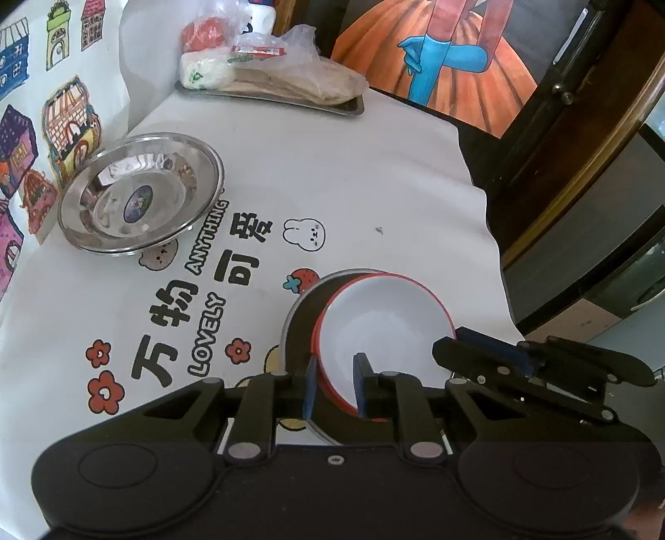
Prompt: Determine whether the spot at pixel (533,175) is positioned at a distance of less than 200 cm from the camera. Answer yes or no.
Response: Yes

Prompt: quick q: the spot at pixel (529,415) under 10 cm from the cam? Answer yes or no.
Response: Yes

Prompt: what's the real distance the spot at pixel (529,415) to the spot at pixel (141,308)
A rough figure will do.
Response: About 24 cm.

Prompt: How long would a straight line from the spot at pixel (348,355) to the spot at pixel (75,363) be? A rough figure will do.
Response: They're about 20 cm apart.

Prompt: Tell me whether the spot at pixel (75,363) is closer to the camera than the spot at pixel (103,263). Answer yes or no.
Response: Yes

